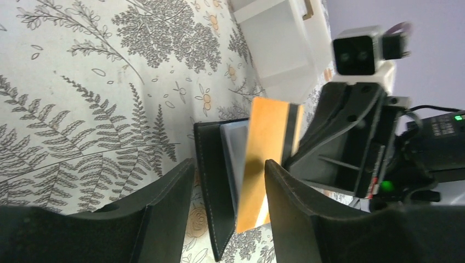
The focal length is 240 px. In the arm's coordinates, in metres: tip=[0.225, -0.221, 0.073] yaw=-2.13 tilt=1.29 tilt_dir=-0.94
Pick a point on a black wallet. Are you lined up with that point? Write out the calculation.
Black wallet: at (207, 131)
Spot straight below the gripper: (230, 163)
Offset right in the image ≈ 0.005 m (measured in the arm's xy plane; from this camera angle, the point appears left of the landing spot)
Offset up in the image ≈ 0.026 m
Image right, in the arm's axes = (cos(yaw), sin(yaw)) = (cos(-2.13), sin(-2.13)) = (-0.531, -0.848)
Image up, in the arm's axes = (-sin(yaw), cos(yaw)) = (0.848, -0.531)
Move = offset right × image right + offset up × image up = 0.005 × (-0.531, -0.848) + 0.026 × (0.848, -0.531) = (0.019, -0.018) m
Goal = tip + move = (0.225, -0.221) + (0.019, -0.018) = (0.244, -0.239) m
Length of the move = √(0.019² + (-0.018)²) = 0.026 m
Lined up (within 0.02 m)? 0.026 ≥ 0.02, so no
